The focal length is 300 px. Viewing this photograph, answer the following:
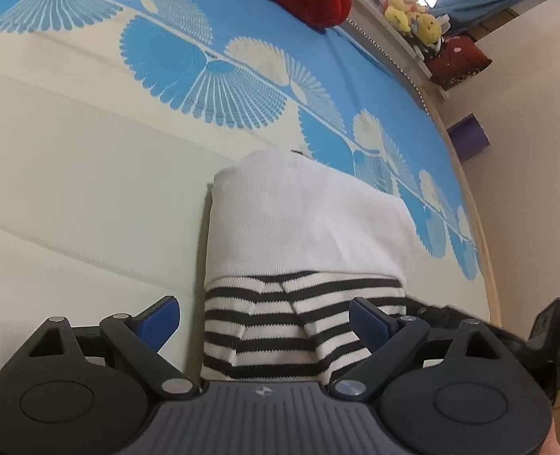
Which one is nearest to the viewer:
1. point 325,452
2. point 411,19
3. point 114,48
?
point 325,452

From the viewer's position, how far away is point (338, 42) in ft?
2.531

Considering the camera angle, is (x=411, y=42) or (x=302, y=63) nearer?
(x=302, y=63)

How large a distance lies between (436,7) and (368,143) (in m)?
1.681

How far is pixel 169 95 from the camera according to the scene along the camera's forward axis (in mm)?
297

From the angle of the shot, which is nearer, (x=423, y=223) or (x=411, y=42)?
(x=423, y=223)

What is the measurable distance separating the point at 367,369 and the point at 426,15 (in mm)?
1694

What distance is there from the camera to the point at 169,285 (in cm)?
22.2

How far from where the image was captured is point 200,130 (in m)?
0.305

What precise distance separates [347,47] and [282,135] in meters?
0.654

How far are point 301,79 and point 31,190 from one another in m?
0.498

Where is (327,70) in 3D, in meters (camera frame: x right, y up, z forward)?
(0.118, 0.375, 0.629)

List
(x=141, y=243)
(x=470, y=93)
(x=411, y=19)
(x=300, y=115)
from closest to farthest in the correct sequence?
(x=141, y=243), (x=300, y=115), (x=411, y=19), (x=470, y=93)

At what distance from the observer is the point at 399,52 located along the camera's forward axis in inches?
47.58

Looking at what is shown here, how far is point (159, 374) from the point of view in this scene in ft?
0.204

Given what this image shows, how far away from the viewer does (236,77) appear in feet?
1.287

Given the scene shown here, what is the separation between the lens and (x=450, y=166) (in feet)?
3.606

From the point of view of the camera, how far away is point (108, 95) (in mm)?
241

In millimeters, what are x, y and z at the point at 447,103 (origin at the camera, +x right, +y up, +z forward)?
(985, 725, 1411)

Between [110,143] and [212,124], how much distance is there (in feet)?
0.417

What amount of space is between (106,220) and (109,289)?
0.056m

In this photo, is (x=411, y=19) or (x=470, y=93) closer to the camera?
(x=411, y=19)

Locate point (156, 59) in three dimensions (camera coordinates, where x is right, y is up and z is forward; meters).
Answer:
(-0.151, 0.210, 0.301)
